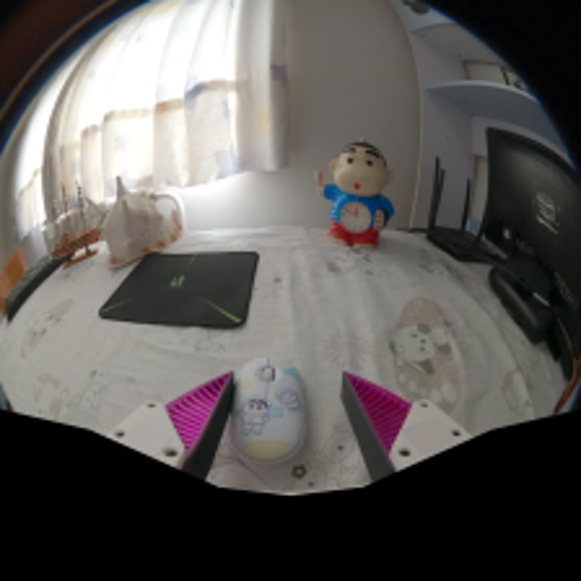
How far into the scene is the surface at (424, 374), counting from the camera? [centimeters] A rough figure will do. Approximately 20 centimeters.
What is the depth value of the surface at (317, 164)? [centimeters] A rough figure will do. The surface at (317, 164) sits about 67 centimeters away.
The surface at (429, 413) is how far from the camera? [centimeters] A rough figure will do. Somewhere near 8 centimeters.
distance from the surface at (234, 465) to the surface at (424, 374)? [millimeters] About 207 millimeters.
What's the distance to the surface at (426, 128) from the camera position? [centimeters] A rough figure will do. Its depth is about 51 centimeters.
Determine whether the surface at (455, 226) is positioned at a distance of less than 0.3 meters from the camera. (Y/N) N
